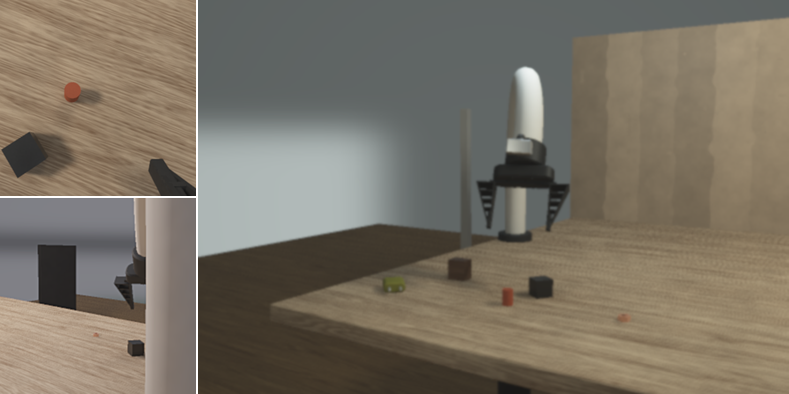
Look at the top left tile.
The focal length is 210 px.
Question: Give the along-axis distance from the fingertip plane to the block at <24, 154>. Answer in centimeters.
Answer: Roughly 6.9 centimeters.

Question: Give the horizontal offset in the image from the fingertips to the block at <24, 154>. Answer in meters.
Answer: Left 0.041 meters.

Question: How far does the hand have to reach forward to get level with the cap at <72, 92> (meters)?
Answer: Roughly 0.108 meters.

